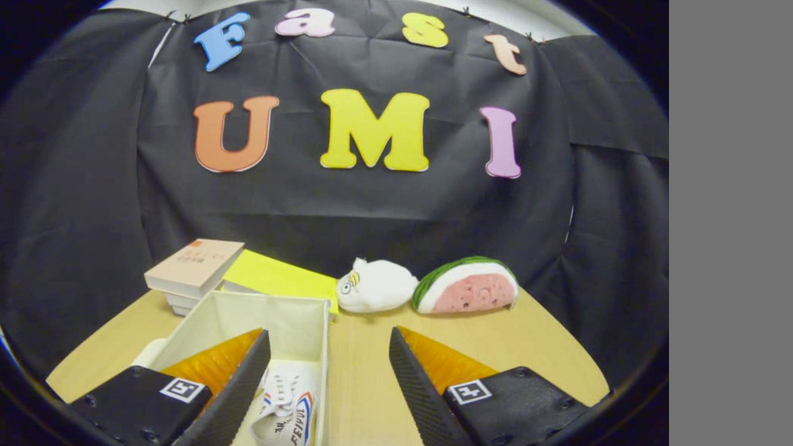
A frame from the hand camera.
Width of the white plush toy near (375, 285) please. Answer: About 186 mm.
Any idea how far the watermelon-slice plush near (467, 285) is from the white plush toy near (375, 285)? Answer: About 218 mm.
